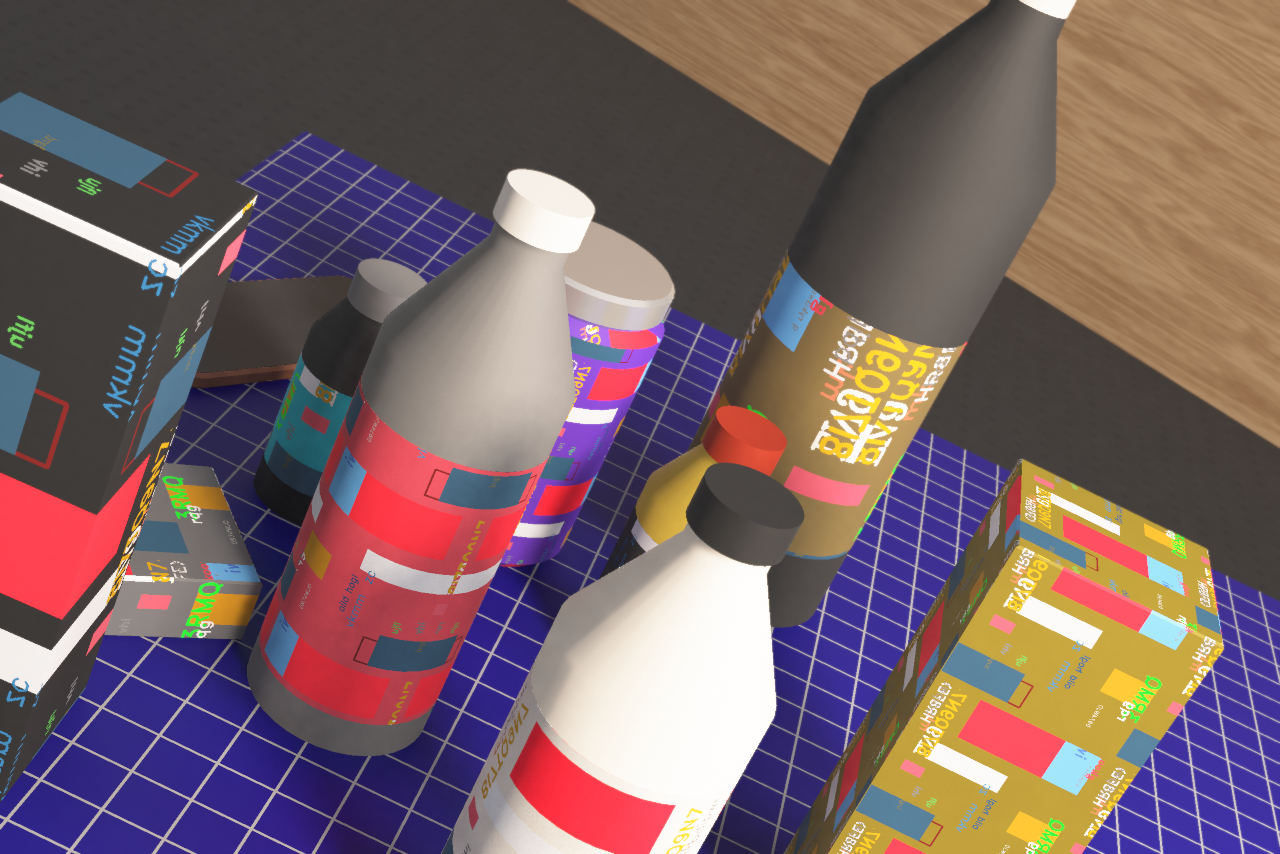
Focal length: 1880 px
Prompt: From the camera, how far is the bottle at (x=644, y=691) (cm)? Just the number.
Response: 51.0

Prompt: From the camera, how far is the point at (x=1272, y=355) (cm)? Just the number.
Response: 326.4

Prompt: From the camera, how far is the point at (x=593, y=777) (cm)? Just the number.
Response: 52.0

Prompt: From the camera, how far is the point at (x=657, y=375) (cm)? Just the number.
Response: 103.5

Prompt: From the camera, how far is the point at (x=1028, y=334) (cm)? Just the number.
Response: 325.5

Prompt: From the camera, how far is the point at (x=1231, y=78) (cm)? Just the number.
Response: 320.4

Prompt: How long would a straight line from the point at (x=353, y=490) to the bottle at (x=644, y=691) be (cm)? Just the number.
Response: 15.8

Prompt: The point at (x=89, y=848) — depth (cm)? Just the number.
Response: 57.9

